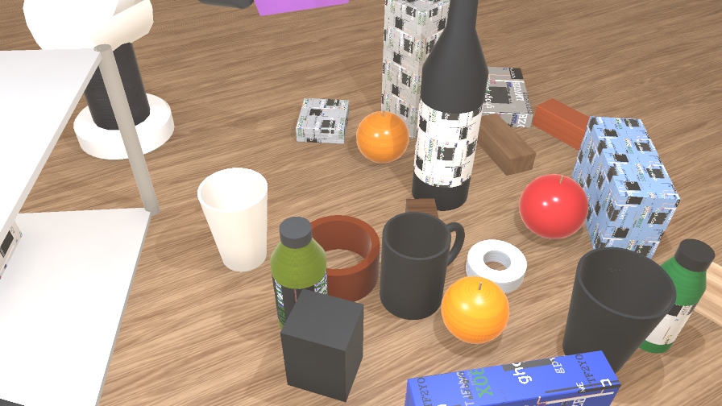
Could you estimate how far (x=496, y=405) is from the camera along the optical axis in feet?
1.51

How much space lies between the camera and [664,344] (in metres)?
0.59

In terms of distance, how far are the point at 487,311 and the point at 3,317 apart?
0.51 metres

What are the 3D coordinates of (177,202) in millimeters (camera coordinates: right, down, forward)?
(-244, -1, 768)

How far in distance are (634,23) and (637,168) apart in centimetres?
67.7

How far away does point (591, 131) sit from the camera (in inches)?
29.35

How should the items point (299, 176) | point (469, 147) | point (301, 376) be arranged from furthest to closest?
point (299, 176)
point (469, 147)
point (301, 376)

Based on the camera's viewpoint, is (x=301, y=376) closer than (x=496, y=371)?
No

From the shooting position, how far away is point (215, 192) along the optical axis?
656mm

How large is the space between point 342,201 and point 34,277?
0.38 metres

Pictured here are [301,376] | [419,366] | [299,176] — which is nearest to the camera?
[301,376]

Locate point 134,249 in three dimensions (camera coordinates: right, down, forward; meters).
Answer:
(-0.272, 0.056, 0.693)

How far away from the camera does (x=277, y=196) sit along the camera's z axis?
0.78 m

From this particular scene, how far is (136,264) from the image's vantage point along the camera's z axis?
67.9 centimetres

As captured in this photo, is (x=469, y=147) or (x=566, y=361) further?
(x=469, y=147)

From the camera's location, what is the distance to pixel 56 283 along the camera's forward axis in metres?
0.65

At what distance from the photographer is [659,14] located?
1241 millimetres

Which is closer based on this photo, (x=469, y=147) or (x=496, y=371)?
(x=496, y=371)

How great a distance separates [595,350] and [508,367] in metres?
0.12

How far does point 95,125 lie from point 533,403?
2.306ft

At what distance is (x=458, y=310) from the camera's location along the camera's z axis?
1.874ft

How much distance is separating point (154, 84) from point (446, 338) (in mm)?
688

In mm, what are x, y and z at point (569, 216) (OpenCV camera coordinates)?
(243, 16, 673)
